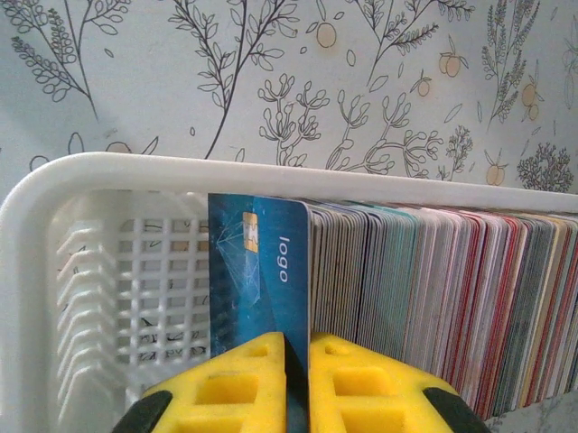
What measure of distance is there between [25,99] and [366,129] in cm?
12.3

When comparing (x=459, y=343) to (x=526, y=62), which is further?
(x=526, y=62)

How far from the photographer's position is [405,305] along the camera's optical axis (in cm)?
10.8

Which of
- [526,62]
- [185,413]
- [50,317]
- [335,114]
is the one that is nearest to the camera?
[185,413]

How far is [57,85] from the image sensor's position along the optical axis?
0.347ft

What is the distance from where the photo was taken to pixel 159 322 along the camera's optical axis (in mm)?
132

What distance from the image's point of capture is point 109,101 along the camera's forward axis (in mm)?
112

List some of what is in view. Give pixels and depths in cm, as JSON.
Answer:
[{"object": "blue credit card", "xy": [257, 271], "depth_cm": 9.7}, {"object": "tray", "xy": [135, 167], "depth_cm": 8.1}]

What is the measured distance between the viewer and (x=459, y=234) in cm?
11.1

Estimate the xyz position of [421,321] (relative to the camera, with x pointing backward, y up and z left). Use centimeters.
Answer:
(-11.2, -3.4, -4.1)

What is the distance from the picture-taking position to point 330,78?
14.2cm

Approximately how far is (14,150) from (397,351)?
0.13 metres

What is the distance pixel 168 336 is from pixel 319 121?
10.5cm

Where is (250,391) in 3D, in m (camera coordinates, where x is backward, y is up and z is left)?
(-0.073, -0.036, 0.009)

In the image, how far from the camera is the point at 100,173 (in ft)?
0.26

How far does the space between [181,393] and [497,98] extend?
0.653 ft

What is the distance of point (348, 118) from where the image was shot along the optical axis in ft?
0.49
